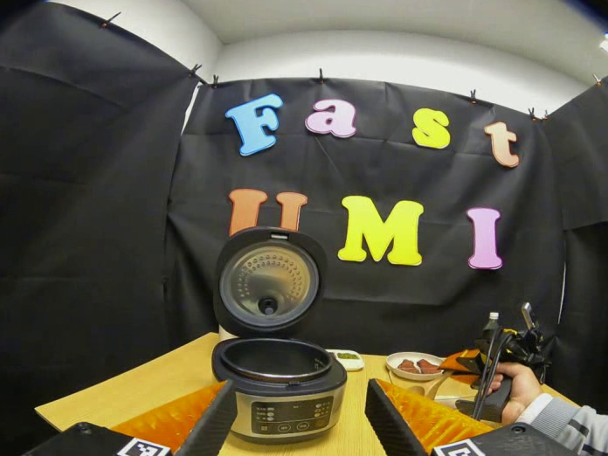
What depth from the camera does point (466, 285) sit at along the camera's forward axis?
0.932 m

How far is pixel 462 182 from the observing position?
0.998m

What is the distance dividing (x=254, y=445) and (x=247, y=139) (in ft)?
3.771

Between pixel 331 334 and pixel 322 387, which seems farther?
pixel 331 334

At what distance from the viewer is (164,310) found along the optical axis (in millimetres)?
990

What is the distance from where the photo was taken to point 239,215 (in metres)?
1.042

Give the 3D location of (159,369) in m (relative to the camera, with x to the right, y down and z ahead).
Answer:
(-0.356, 0.370, 0.524)

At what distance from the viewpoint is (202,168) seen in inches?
42.75

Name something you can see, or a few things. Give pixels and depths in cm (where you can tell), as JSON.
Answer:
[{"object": "cooker", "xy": [279, 388], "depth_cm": 30.3}, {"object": "pale sleeve", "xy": [585, 428]}, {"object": "plate", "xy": [416, 366], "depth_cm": 62.3}]

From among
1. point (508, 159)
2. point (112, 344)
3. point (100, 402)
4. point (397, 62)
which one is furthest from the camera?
point (397, 62)

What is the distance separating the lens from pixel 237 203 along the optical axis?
3.453ft

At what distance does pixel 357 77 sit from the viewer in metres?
1.227

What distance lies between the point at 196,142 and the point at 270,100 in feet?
1.259

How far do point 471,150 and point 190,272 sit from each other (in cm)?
131.0

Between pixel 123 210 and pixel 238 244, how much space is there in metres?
0.672

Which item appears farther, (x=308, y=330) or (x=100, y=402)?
(x=308, y=330)

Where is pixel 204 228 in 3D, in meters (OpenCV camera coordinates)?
(-0.383, -0.006, 1.034)

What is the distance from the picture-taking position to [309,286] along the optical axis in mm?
510
